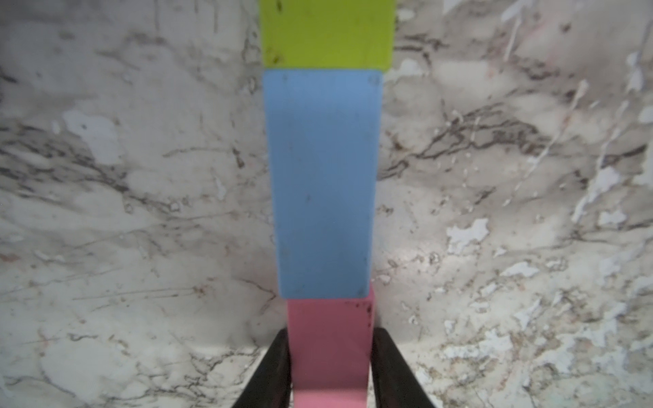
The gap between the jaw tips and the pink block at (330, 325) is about 0.026 metres.
